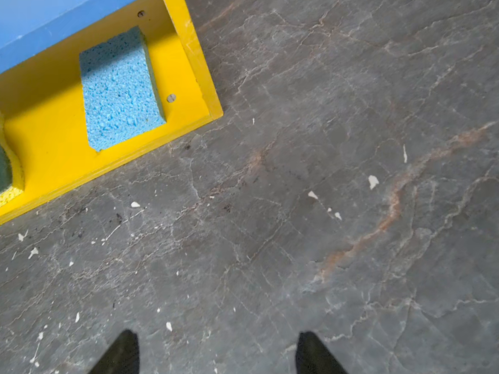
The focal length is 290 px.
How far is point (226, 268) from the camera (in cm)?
23.3
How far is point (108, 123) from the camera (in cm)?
27.6
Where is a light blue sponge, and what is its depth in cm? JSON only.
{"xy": [123, 107], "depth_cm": 27.8}
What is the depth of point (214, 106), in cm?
26.6
